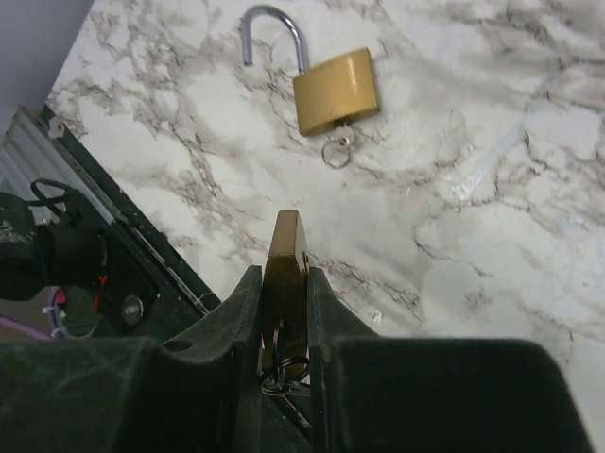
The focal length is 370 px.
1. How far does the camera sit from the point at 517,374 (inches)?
1.3
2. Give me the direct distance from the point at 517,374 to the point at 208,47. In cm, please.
41.1
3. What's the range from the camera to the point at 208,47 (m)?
0.374
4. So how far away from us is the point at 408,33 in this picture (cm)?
28.0
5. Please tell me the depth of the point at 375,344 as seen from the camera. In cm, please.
3.4
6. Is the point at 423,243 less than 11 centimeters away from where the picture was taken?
Nope
